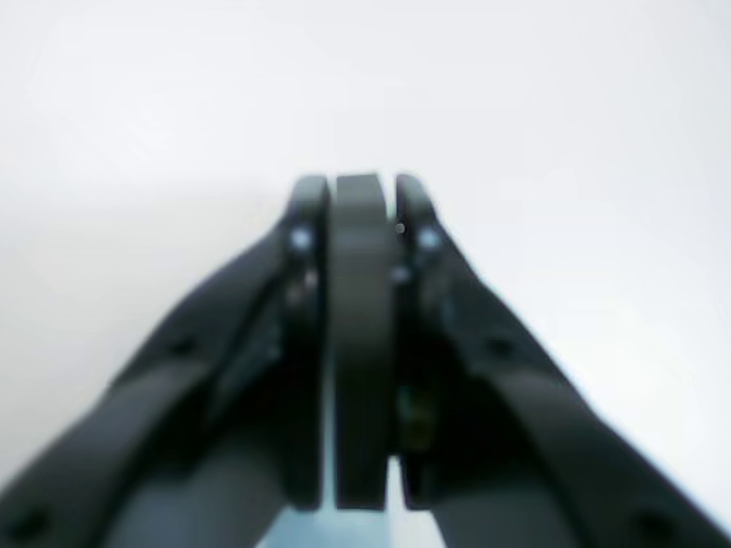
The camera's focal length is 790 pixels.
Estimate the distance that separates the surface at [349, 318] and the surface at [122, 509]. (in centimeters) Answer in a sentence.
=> The distance is about 4.0 centimeters.
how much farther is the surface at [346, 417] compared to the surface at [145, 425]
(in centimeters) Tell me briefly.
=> About 2.5 centimeters further away.
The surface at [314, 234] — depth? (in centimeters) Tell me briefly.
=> Roughly 10.5 centimeters from the viewpoint.
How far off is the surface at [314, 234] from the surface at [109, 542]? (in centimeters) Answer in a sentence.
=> I get 5.3 centimeters.
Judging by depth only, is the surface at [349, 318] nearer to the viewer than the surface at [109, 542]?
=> No
